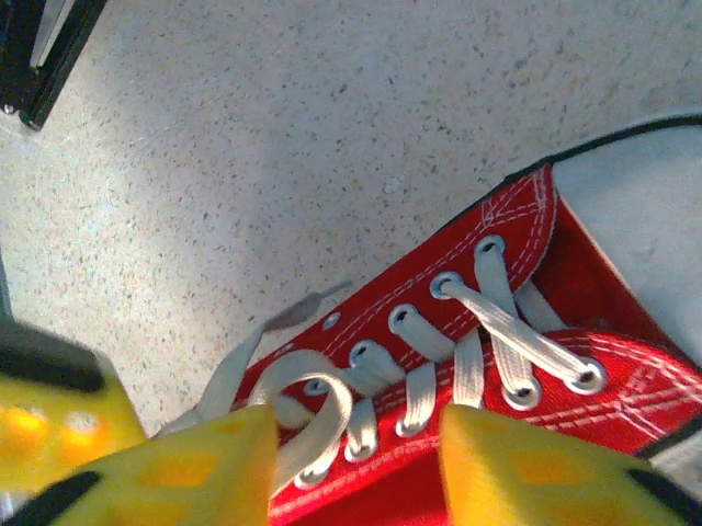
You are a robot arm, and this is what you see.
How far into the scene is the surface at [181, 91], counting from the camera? 28.8 cm
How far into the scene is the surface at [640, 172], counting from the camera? 10.5 cm
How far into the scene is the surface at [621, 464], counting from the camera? 6.4 cm
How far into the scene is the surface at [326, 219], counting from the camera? 20.5 cm
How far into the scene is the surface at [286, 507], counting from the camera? 11.6 cm
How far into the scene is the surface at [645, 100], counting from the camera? 14.9 cm
